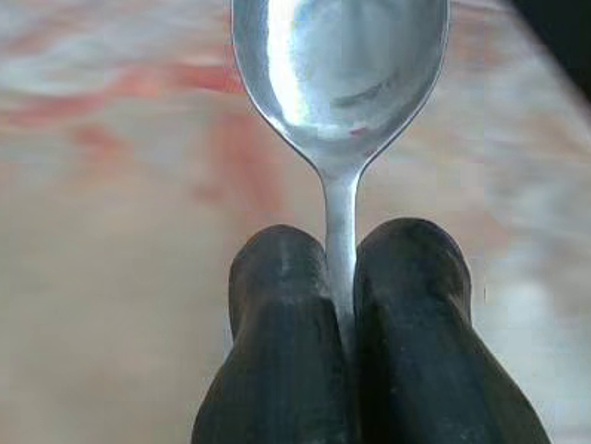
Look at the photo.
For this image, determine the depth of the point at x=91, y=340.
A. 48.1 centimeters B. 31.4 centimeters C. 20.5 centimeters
C
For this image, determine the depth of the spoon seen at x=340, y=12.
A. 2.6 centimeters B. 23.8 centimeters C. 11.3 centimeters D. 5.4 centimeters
C
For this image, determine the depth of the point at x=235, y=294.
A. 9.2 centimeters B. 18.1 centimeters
A
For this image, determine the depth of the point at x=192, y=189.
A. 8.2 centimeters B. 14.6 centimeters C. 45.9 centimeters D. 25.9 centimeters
D
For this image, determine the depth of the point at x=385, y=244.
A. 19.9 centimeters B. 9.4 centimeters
B
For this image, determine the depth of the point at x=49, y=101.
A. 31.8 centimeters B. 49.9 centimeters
A
